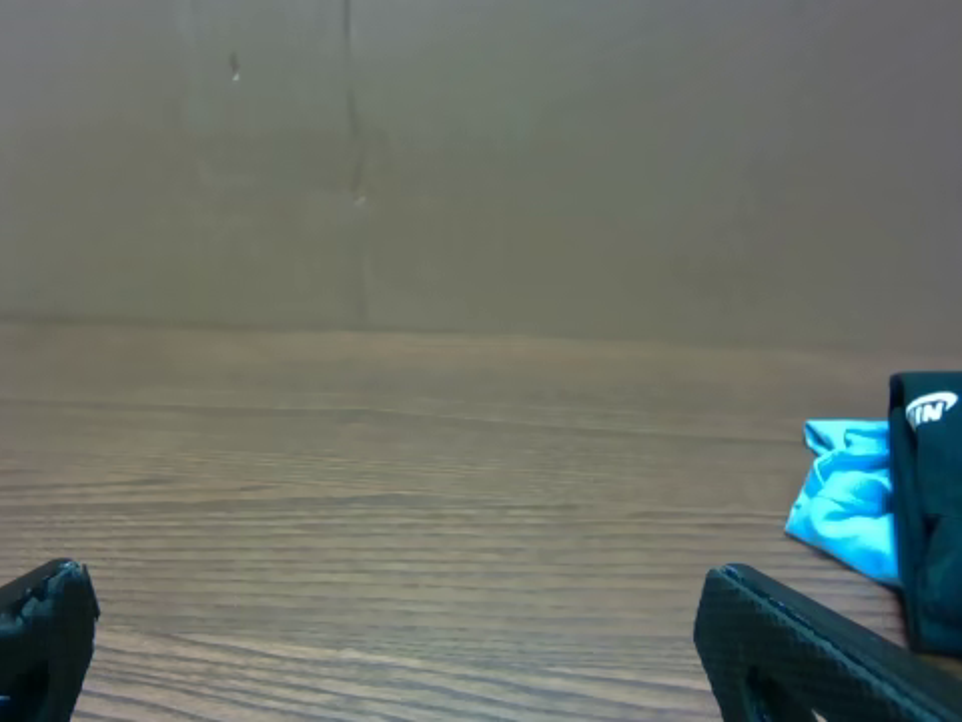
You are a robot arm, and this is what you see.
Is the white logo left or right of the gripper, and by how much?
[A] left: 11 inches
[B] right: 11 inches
B
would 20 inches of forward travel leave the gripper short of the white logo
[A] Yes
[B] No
B
